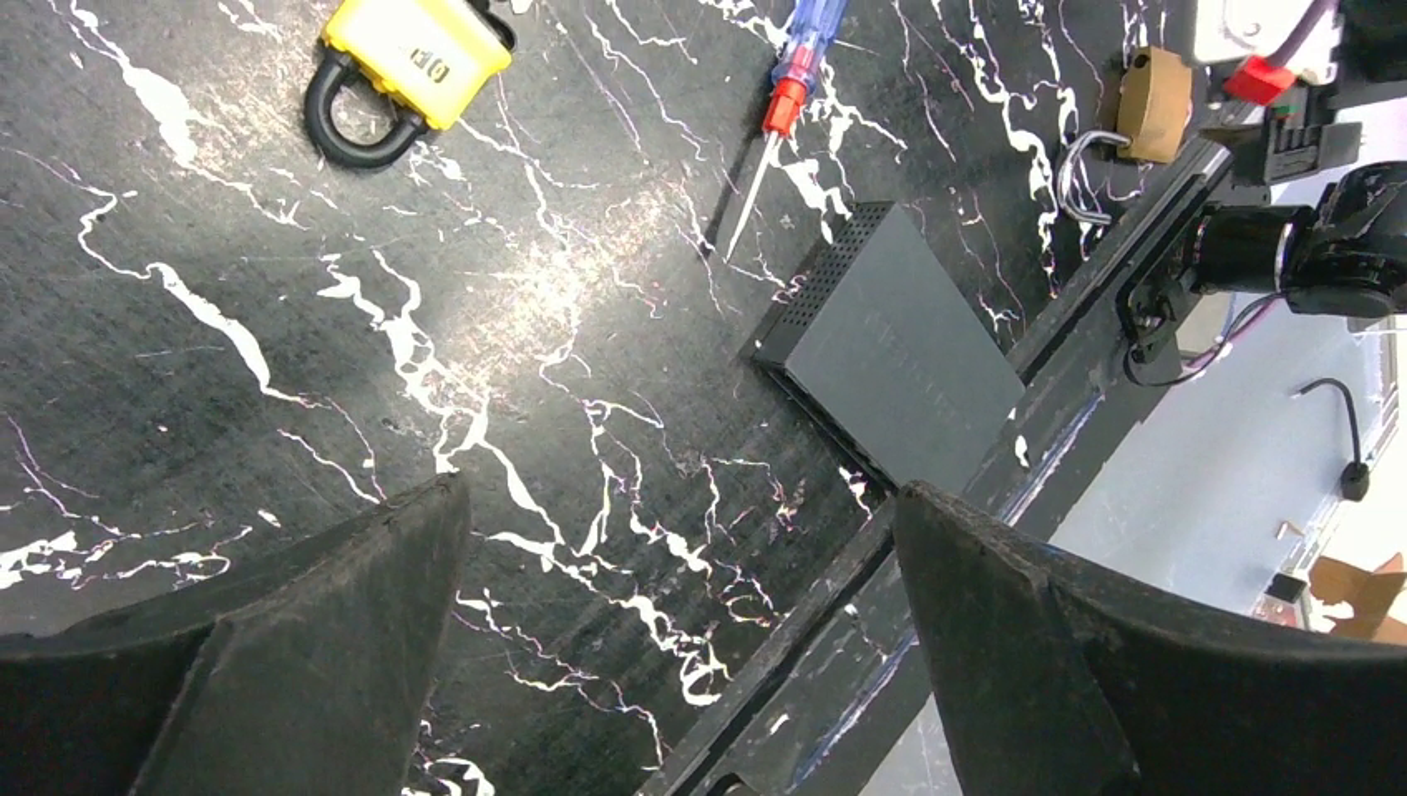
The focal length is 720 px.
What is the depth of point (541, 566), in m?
0.311
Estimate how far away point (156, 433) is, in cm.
22.9
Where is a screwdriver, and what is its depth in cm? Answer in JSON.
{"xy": [788, 90], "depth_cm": 31.0}
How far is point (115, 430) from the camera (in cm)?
22.3
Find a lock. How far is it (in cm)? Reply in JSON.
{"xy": [427, 48], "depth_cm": 22.2}
